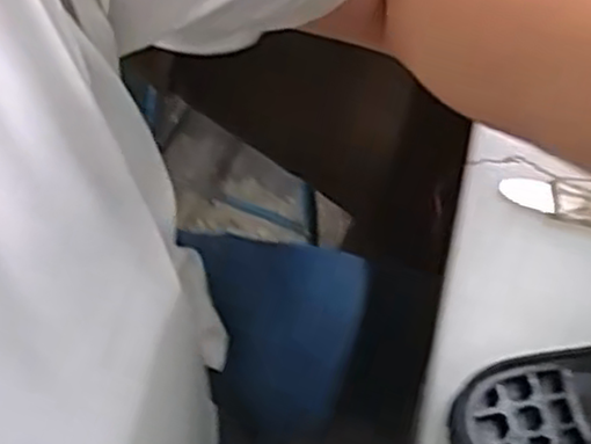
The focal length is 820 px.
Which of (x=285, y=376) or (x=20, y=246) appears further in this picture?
(x=285, y=376)

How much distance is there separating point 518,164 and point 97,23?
31.8 cm

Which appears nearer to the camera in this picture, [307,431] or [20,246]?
[20,246]

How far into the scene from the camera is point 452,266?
565 mm

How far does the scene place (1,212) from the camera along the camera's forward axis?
10.92 inches

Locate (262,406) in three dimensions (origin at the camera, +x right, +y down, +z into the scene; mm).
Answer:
(-29, 162, 711)

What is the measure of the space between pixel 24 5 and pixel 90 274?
0.114 meters

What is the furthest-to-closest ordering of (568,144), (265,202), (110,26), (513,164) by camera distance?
(265,202) → (513,164) → (110,26) → (568,144)

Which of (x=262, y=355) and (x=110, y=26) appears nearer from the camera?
(x=110, y=26)

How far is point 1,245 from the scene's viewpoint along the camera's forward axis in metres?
0.280

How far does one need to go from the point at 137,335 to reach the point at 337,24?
0.168 meters

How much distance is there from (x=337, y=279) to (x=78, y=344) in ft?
1.296

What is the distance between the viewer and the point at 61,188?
30.7cm

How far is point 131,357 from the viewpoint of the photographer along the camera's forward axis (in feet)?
1.251

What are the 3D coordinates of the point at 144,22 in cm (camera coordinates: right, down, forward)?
(-5.8, -7.6, 31.5)

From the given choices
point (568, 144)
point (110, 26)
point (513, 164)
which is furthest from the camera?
point (513, 164)

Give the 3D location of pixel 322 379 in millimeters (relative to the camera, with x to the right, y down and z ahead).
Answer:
(23, 137, 701)

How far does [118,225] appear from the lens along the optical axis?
1.155 feet

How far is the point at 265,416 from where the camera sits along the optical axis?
70.8 cm

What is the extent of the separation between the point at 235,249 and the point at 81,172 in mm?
397

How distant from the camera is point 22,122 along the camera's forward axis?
27.9 centimetres

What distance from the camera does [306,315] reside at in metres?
0.703

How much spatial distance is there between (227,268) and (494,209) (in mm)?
260
